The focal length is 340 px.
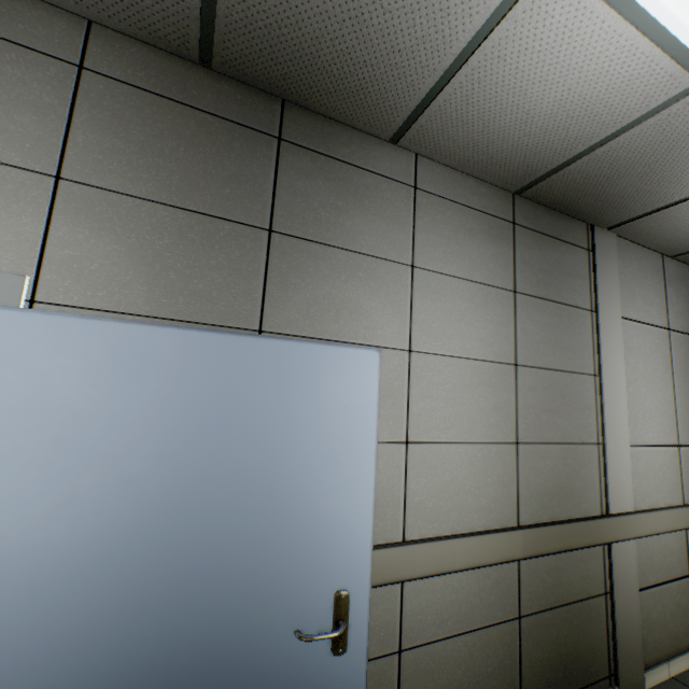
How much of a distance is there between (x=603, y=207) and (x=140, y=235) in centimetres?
294

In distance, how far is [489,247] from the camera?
2.24 metres

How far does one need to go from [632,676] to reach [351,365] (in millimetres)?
2942

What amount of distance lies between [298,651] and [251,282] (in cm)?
148

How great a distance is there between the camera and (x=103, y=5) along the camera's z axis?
4.43 feet

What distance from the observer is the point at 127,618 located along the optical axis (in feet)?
3.70

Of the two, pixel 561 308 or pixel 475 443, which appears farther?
pixel 561 308

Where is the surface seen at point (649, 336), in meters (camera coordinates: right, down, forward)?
(2.59, -0.07, 2.92)

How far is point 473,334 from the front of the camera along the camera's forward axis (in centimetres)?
209

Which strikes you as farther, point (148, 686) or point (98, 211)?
point (98, 211)

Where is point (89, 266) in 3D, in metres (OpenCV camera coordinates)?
(-0.98, -0.30, 1.32)

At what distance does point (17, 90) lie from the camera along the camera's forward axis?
1.29 metres

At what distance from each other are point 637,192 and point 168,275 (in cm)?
289

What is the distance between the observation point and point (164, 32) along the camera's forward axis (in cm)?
144

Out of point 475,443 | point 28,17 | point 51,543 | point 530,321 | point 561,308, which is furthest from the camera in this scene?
point 561,308

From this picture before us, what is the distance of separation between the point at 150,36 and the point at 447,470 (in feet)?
8.12

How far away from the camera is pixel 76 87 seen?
4.51 feet

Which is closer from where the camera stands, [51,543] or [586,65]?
[51,543]

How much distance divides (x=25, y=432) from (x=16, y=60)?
1.39m

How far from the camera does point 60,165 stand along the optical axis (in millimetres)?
1323

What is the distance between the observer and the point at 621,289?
9.27 ft

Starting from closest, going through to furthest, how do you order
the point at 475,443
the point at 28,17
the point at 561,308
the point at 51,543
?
the point at 51,543, the point at 28,17, the point at 475,443, the point at 561,308

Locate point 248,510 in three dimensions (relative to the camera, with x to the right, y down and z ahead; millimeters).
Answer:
(-360, 621, 1286)
